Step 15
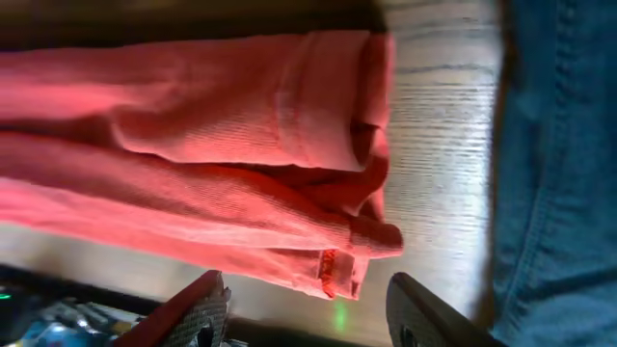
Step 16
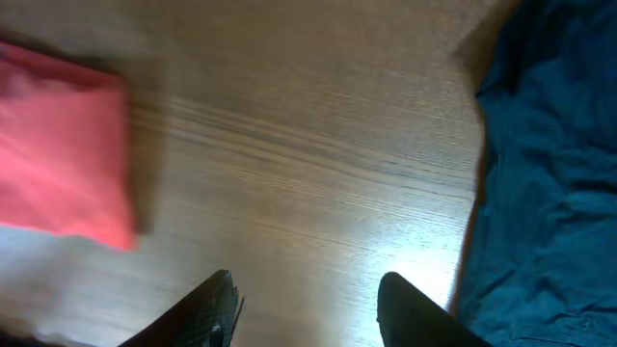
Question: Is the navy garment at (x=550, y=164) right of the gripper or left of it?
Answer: Should be right.

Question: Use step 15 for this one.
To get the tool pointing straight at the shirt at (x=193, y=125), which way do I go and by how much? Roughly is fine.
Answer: 34 millimetres to the left and 45 millimetres up.

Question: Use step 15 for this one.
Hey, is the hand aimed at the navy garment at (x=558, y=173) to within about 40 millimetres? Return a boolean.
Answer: False

